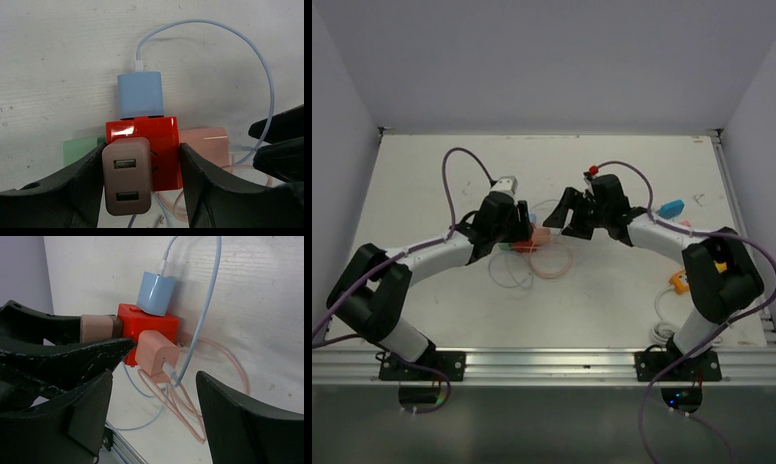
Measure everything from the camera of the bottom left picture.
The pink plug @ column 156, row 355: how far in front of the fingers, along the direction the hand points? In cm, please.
approximately 2.7 cm
